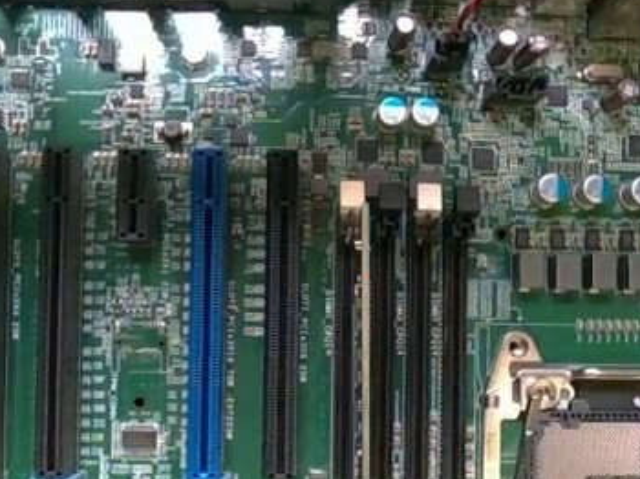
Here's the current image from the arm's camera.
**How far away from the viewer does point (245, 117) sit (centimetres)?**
roughly 21.0 cm

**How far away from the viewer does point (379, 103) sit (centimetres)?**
roughly 21.3 cm

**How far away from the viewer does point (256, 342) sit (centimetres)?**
roughly 20.2 cm

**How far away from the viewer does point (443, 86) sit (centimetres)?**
roughly 21.4 cm

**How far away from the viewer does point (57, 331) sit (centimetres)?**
roughly 19.6 cm

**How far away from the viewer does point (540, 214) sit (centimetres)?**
roughly 21.0 cm

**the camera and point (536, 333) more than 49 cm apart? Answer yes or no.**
no

